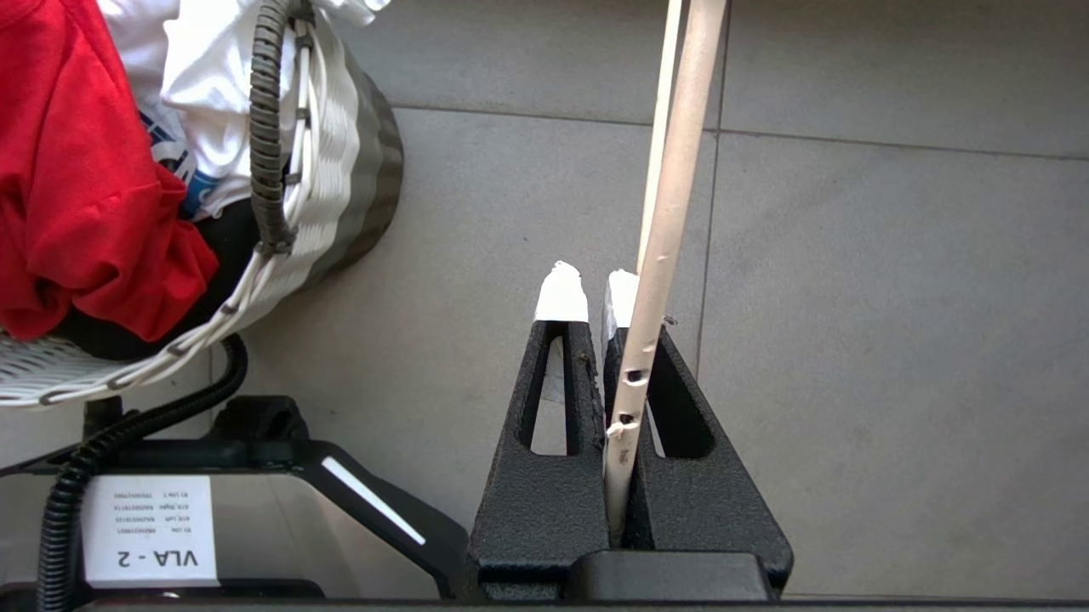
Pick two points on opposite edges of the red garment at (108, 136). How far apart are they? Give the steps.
Real size ≈ 15.1 cm
Opposite edges: (108, 35), (108, 320)
Size in the image = 320 − 35 = 285 px
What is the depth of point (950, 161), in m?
0.688
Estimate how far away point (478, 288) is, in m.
0.681
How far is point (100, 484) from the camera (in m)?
0.432
